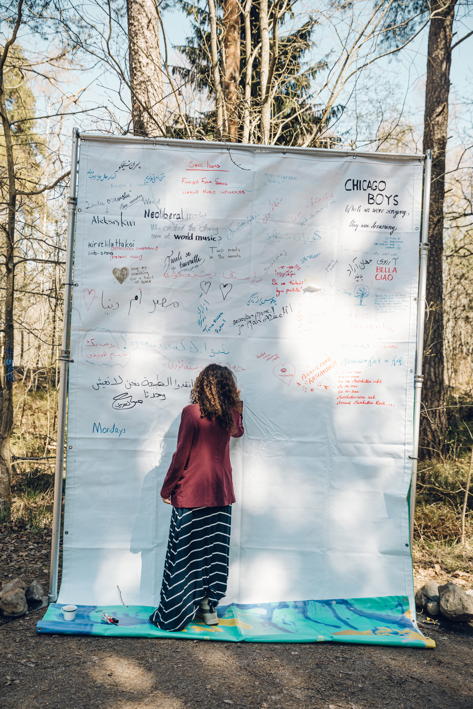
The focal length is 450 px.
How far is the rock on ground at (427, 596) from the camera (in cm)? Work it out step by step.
Opposite edges: (430, 581), (431, 615)
Actual size ≈ 23.9 cm
Apparent size = √((431 − 430)² + (615 − 581)²) = 34 px
Depth = focal length × actual size ÷ apparent size = 450 × 23.9 ÷ 34 = 316.3 cm
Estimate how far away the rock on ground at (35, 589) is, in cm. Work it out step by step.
Opposite edges: (34, 579), (34, 600)
Actual size ≈ 14.1 cm
Apparent size = 600 − 579 = 21 px
Depth = focal length × actual size ÷ apparent size = 450 × 14.1 ÷ 21 = 302.1 cm
